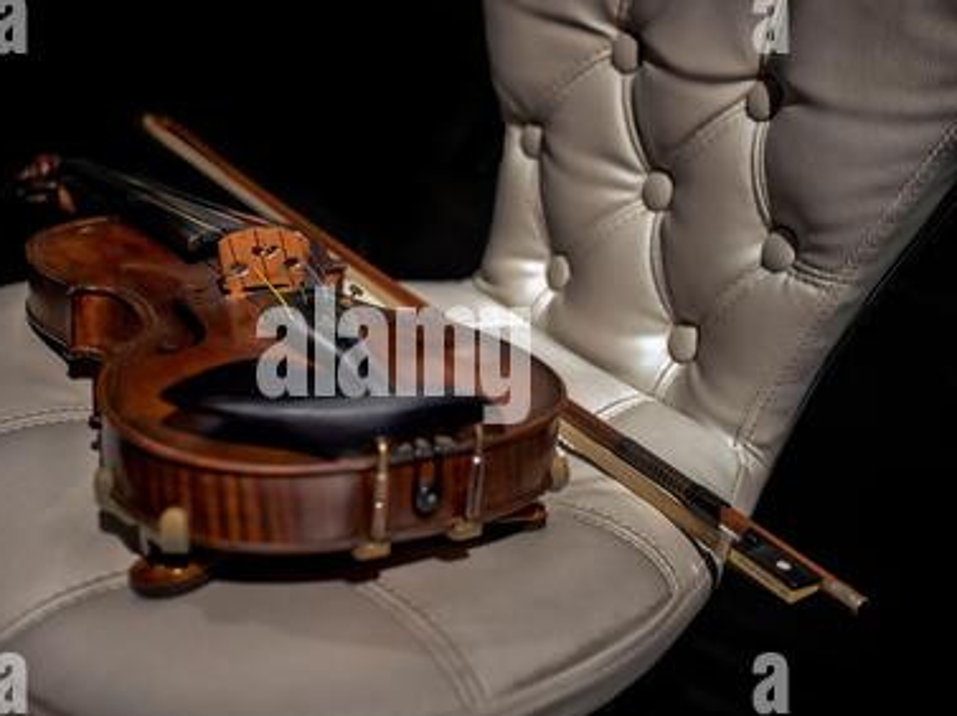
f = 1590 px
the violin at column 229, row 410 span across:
19 cm
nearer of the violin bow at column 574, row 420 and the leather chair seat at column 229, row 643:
The leather chair seat
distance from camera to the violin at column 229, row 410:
79 cm
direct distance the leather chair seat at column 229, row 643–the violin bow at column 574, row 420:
28 cm
